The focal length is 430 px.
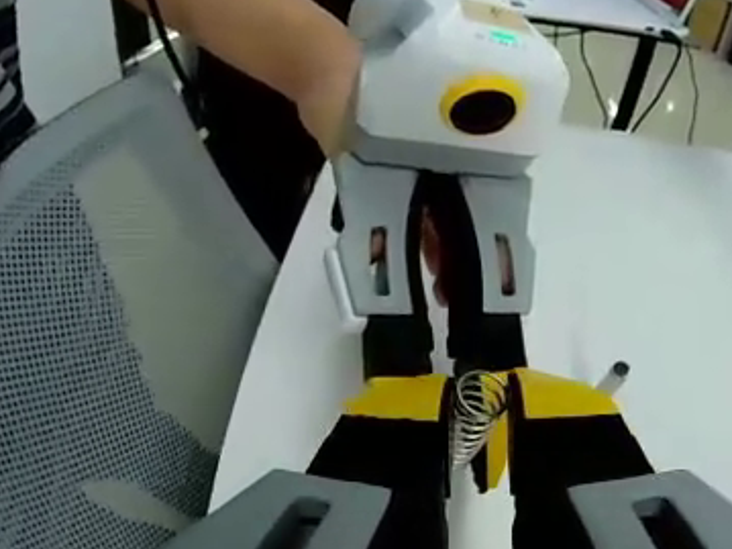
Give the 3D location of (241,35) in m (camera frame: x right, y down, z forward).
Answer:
(-0.076, -0.126, 0.208)

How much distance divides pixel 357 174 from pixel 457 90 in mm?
54

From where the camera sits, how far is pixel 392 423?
0.296 ft

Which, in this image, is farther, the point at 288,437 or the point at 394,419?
the point at 288,437

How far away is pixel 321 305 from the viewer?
31.0 centimetres

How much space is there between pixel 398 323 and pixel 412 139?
0.065 meters

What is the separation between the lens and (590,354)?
27.1 centimetres

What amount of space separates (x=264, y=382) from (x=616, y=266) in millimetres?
292

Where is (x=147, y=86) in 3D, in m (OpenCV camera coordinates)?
(-0.138, -0.102, 0.220)

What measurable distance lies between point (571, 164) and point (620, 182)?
0.060 m

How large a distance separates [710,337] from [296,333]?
31.7 cm

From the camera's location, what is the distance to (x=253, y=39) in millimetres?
209

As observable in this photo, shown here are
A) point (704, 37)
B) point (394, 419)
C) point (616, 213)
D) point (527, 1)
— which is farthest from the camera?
point (704, 37)

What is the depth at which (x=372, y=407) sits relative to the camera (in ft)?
0.320

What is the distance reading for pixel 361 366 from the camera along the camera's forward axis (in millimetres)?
277

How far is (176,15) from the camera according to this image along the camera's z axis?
208 millimetres

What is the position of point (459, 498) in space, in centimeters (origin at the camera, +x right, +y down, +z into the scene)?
(4.4, 12.8, 21.5)

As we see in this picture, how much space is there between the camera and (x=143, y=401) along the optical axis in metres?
0.220

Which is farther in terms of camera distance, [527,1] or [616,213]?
[527,1]

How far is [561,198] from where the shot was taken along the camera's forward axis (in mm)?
385

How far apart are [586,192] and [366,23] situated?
339mm

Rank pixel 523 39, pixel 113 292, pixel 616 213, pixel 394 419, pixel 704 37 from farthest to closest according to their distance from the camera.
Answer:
pixel 704 37 → pixel 616 213 → pixel 113 292 → pixel 523 39 → pixel 394 419

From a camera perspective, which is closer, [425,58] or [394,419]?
[394,419]
